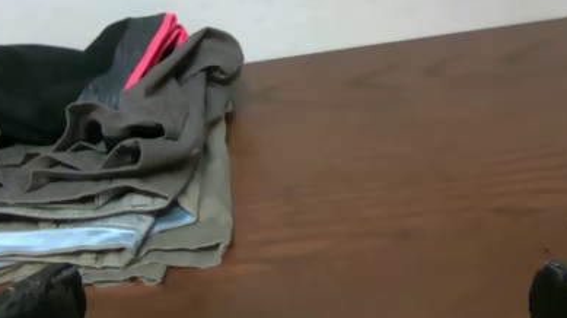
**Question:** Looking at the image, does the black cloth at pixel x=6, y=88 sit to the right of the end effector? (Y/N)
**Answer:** N

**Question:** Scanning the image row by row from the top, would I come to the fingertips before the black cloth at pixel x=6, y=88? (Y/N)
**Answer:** N

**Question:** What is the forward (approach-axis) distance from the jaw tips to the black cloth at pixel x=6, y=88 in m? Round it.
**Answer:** Around 0.30 meters

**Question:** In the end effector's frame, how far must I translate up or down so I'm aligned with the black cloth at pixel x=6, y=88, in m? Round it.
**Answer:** Down 0.08 meters

